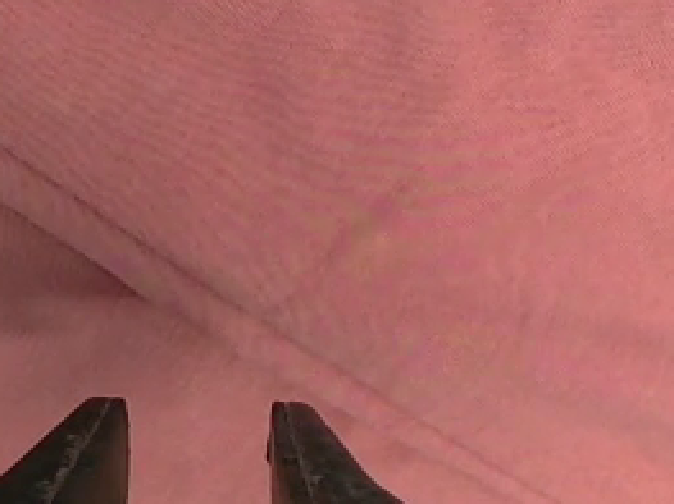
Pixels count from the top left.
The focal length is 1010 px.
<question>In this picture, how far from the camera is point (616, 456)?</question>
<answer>212 millimeters</answer>
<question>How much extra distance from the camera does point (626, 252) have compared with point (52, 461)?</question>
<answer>77 millimeters</answer>
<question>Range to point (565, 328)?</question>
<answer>195 millimeters</answer>
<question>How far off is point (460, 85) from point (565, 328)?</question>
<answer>55 millimeters</answer>
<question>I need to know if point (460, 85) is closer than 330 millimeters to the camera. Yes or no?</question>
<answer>Yes</answer>
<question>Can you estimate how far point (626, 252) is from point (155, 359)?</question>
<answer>89 millimeters</answer>
